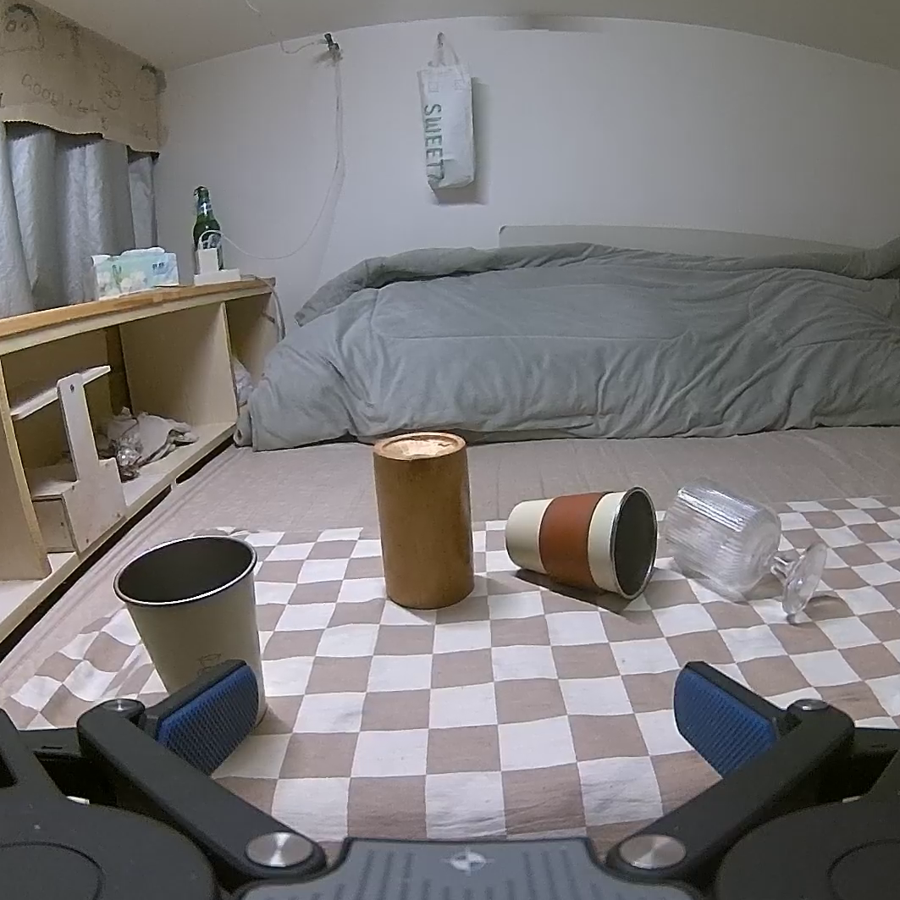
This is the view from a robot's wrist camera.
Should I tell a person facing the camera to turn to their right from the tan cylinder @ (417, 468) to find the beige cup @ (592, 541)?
No.
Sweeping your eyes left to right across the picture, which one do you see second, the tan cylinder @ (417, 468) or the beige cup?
The beige cup.
